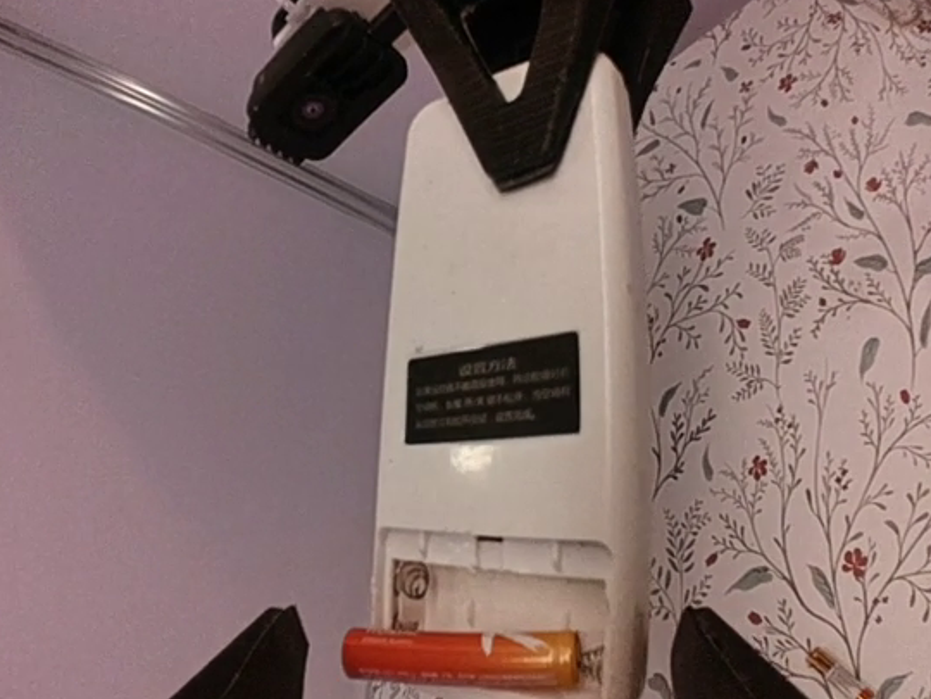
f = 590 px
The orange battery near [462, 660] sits 5 mm from the gripper's fingertips.
